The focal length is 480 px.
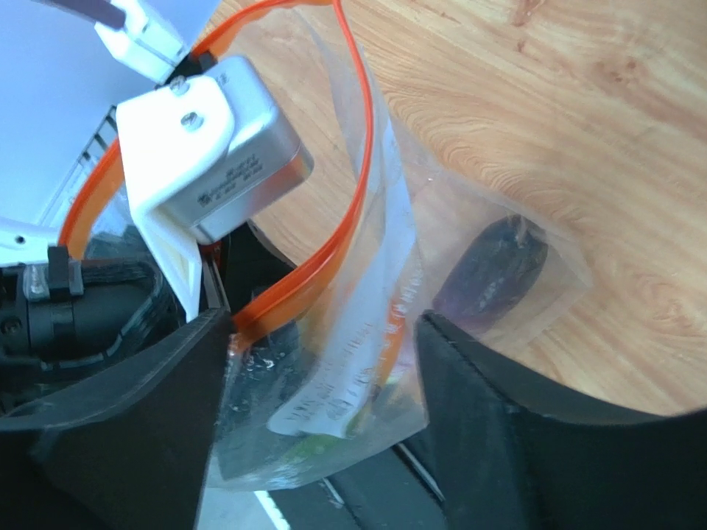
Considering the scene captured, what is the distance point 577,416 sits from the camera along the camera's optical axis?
67mm

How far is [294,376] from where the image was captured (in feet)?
0.534

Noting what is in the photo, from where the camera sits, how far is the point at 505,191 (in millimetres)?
362

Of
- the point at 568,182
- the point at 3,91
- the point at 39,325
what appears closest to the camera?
the point at 39,325

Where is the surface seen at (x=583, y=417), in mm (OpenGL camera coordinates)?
(31, -21, -66)

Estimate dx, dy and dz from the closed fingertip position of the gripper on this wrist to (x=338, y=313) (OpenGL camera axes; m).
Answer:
(0.005, 0.000, -0.010)

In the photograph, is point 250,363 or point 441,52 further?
point 441,52

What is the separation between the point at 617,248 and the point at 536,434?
11.79 inches

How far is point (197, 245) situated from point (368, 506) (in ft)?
1.005

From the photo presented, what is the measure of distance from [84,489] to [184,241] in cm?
8.5

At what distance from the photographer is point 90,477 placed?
0.062m

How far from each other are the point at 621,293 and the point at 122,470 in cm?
32.5

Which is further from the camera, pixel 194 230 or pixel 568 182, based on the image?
pixel 568 182

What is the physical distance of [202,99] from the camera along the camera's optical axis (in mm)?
121

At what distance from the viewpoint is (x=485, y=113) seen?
1.235 ft

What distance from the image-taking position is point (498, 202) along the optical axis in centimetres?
36.1

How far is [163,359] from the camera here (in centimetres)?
9.7

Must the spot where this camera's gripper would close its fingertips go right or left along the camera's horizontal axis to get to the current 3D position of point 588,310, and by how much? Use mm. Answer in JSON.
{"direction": "right", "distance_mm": 167}

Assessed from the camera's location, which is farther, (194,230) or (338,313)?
(338,313)

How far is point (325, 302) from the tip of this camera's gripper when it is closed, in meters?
0.009

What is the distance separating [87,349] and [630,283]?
31.5 centimetres

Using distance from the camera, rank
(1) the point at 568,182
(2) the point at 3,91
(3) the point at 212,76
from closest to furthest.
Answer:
(3) the point at 212,76
(1) the point at 568,182
(2) the point at 3,91

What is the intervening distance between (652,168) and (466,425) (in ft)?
0.976

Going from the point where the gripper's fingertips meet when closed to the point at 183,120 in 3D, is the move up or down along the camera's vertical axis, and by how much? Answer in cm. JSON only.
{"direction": "up", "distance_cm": 5.4}

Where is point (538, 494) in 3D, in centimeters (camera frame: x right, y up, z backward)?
(2.5, -3.1, -6.6)

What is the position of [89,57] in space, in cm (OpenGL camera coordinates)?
(-31.2, 24.6, -53.6)

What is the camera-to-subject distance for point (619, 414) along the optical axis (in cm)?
7.0
